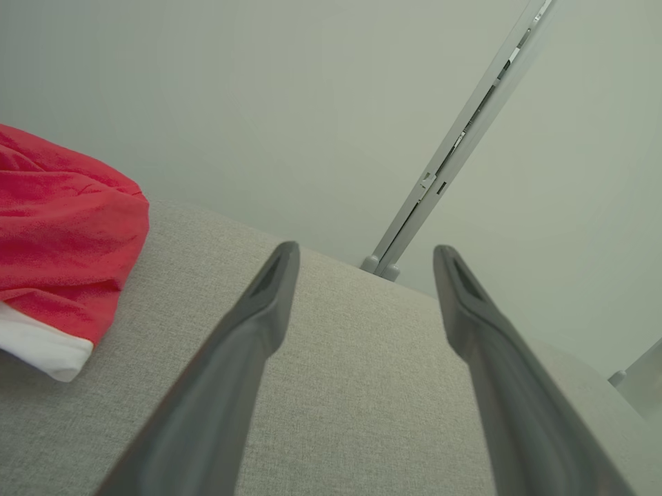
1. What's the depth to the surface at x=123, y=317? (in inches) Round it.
11 inches
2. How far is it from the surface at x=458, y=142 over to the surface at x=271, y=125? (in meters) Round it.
0.43 meters
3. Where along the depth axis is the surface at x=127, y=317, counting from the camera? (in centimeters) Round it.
27 centimeters
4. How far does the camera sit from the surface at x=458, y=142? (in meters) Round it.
0.76 meters
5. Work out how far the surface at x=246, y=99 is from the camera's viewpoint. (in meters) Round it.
0.70 meters
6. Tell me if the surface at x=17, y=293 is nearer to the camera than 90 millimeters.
no
